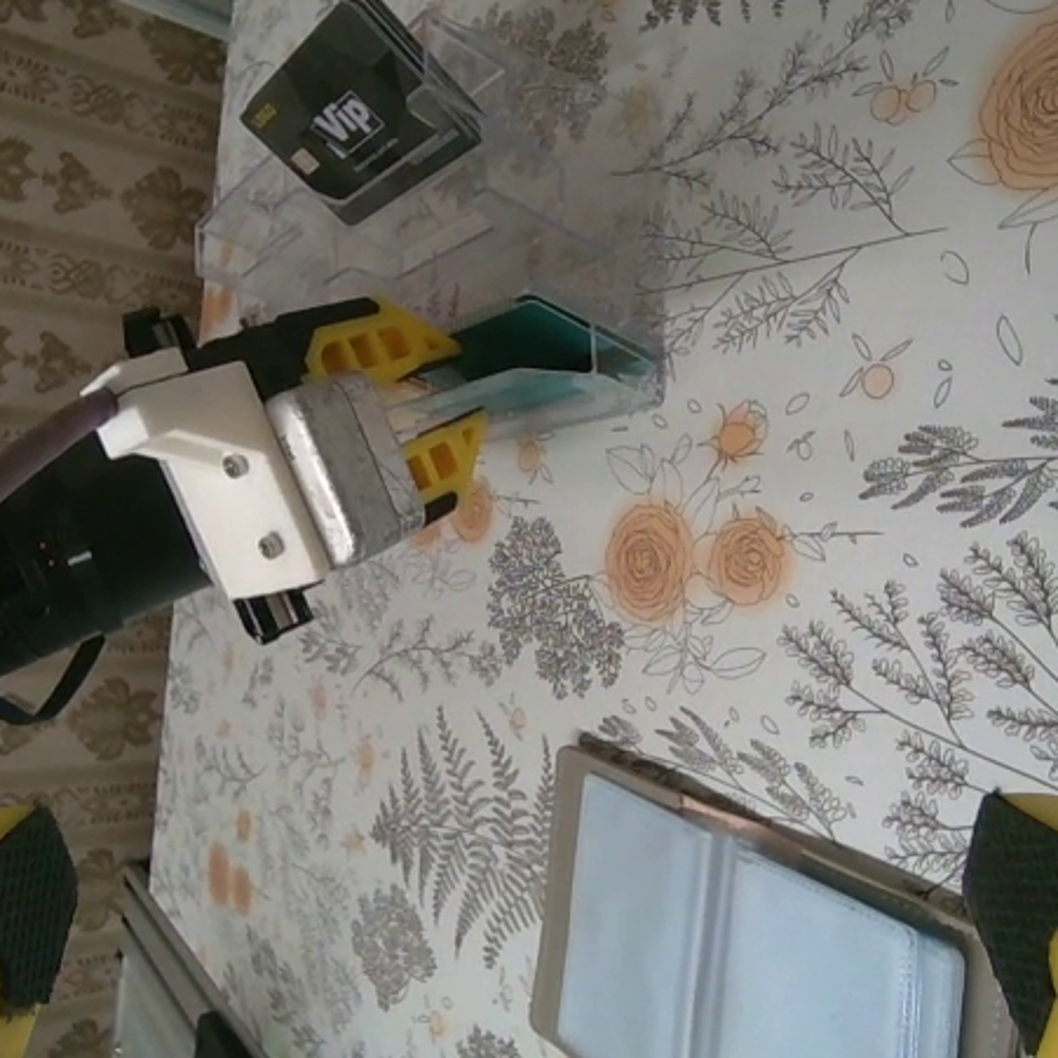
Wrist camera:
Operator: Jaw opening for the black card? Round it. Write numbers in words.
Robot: Six centimetres
